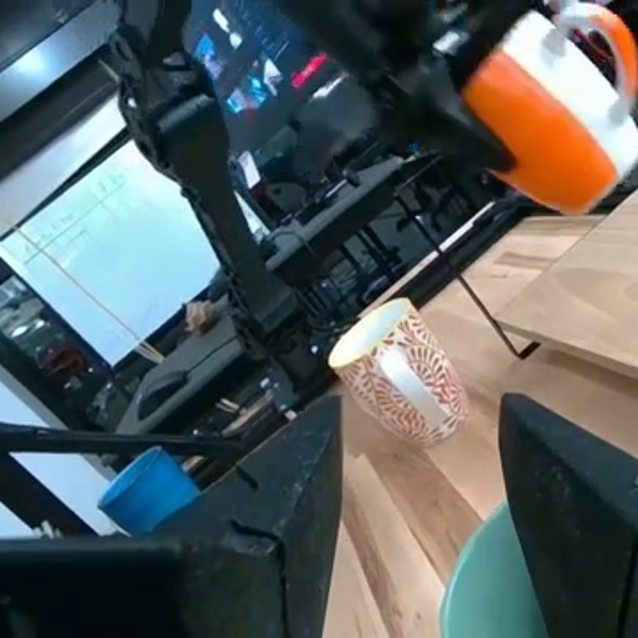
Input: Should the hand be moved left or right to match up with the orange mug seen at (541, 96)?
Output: Easy: right.
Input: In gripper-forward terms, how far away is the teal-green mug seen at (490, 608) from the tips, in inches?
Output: 2.1 in or so.
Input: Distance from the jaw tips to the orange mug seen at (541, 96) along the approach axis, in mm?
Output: Still 253 mm.
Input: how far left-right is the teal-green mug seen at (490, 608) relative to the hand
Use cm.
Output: 2.9 cm to the right, approximately.
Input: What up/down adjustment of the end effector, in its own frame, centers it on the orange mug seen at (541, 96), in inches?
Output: You'd move 2.4 in up.
